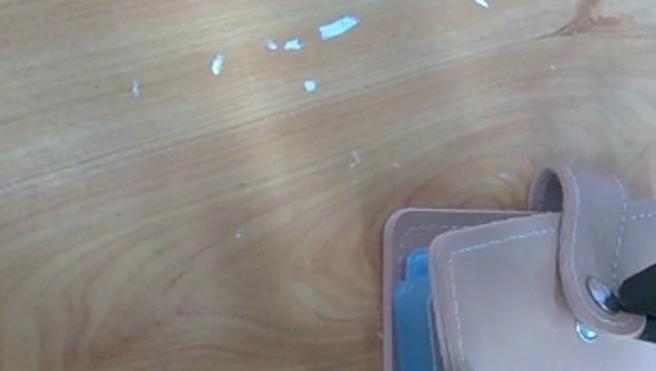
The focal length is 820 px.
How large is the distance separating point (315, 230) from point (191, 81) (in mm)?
34

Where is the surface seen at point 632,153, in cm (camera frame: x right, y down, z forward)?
(8.0, -0.9, 20.6)

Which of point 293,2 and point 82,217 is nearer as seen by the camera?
point 82,217

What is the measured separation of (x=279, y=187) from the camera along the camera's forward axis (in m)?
0.152

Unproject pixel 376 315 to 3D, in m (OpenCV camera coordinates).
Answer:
(0.010, 0.026, 0.161)

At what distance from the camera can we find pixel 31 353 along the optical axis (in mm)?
128

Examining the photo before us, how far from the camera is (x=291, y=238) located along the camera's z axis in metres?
0.153

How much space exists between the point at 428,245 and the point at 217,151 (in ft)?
0.146

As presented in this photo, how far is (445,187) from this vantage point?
172 mm

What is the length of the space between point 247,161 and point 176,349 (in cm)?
3.5

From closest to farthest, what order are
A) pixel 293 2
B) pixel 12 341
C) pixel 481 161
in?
pixel 12 341
pixel 293 2
pixel 481 161

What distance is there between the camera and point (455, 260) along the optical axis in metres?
0.151

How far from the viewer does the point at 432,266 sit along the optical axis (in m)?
0.148

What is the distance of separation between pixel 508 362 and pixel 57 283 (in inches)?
3.25

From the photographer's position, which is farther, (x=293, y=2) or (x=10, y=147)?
(x=293, y=2)

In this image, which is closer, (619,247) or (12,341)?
(12,341)

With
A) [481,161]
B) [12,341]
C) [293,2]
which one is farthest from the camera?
[481,161]

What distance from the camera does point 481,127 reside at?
0.179 m

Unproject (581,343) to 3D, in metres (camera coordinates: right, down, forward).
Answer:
(0.055, 0.034, 0.168)

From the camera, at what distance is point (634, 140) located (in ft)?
0.678

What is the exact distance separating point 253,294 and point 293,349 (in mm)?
13

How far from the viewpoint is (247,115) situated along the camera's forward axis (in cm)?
15.0

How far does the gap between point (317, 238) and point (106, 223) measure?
0.038 metres
